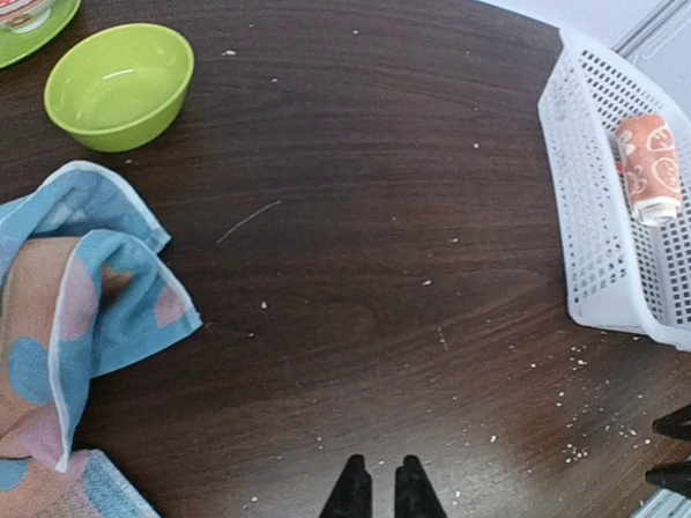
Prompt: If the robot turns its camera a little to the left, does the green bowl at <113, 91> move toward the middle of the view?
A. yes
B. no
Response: A

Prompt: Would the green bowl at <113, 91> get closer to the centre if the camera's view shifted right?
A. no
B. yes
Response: A

